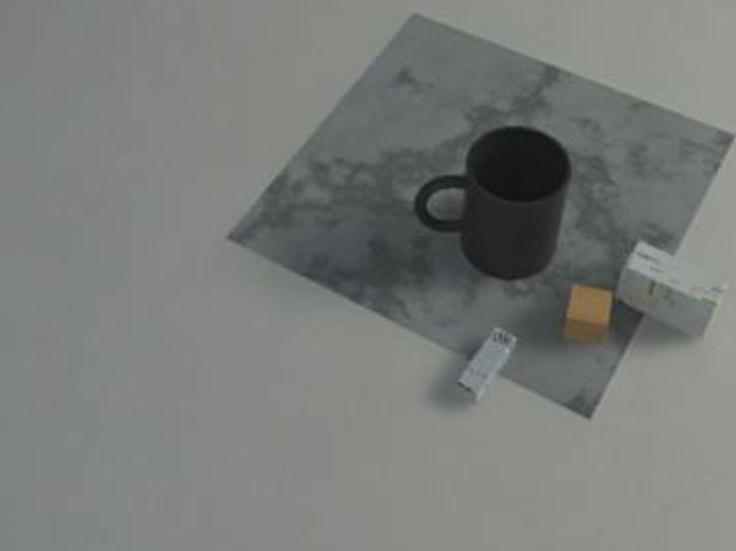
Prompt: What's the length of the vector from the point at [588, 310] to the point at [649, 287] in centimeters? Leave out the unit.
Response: 5

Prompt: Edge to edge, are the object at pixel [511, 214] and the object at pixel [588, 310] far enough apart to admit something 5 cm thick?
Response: No.

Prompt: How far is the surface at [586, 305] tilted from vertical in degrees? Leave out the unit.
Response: 90

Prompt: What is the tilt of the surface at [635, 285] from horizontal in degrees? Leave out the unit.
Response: 89

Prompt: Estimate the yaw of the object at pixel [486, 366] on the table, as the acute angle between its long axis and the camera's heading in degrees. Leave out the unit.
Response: 36

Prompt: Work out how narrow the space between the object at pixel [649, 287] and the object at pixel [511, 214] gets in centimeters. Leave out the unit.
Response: 5

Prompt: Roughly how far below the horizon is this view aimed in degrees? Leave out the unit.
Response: 56

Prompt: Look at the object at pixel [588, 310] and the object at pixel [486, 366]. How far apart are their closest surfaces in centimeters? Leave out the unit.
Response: 4

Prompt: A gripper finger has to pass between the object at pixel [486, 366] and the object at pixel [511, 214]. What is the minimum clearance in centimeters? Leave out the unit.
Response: 5

